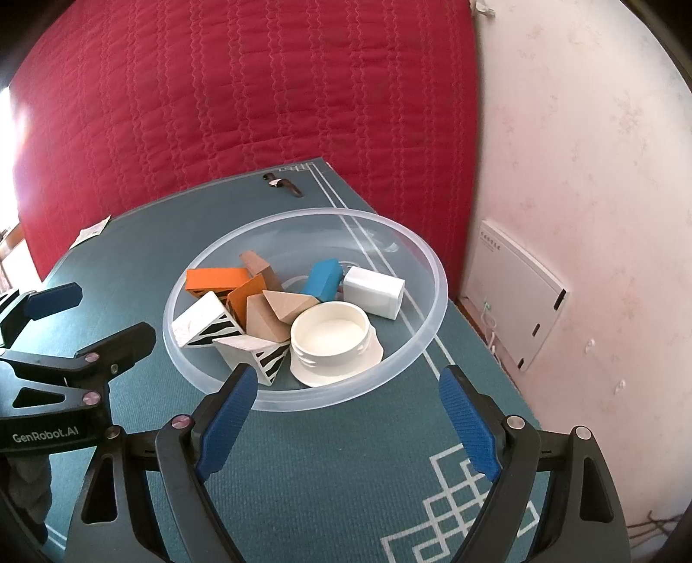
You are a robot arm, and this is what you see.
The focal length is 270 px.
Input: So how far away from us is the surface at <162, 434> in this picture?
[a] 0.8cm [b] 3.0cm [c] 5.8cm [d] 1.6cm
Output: c
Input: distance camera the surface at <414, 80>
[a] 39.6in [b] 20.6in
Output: b
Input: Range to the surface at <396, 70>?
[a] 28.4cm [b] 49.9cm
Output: b
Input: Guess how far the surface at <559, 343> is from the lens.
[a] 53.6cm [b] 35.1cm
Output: a
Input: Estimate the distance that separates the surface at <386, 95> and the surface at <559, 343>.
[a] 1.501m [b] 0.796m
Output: b
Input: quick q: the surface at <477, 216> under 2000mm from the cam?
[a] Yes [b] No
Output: a
